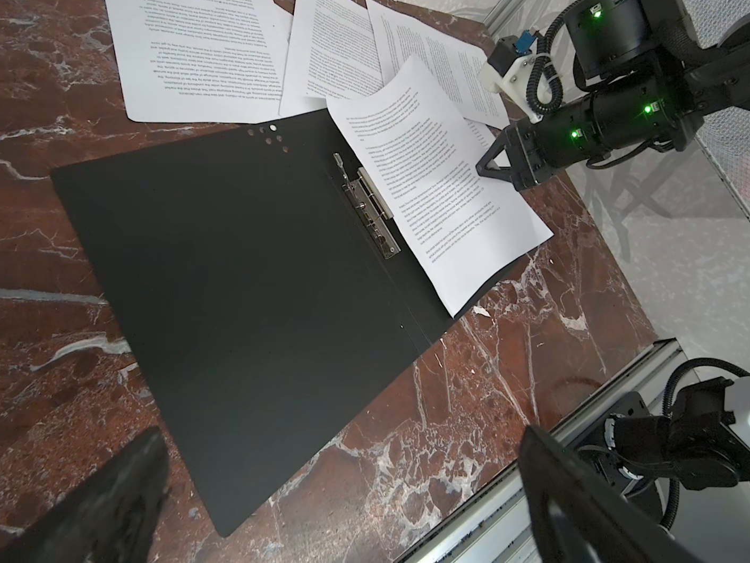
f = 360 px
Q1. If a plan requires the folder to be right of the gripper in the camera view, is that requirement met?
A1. no

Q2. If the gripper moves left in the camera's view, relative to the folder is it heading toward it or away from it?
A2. toward it

